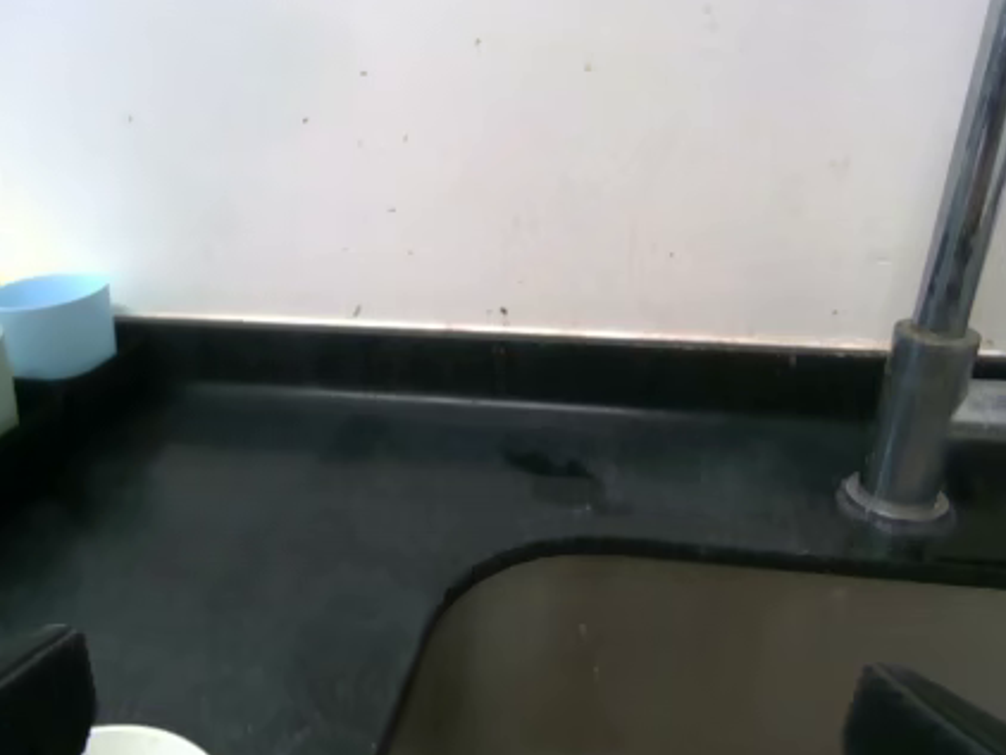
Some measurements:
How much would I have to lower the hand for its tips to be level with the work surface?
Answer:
approx. 0.167 metres
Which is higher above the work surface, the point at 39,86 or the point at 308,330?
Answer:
the point at 39,86
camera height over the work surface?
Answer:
approx. 0.243 metres
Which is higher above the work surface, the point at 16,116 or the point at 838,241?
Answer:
the point at 16,116
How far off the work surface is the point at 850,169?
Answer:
approx. 0.151 metres
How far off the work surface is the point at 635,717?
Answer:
approx. 0.000 metres
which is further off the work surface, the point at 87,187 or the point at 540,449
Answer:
the point at 87,187
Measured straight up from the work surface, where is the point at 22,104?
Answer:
approx. 0.194 metres
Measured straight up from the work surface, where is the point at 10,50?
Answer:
approx. 0.226 metres
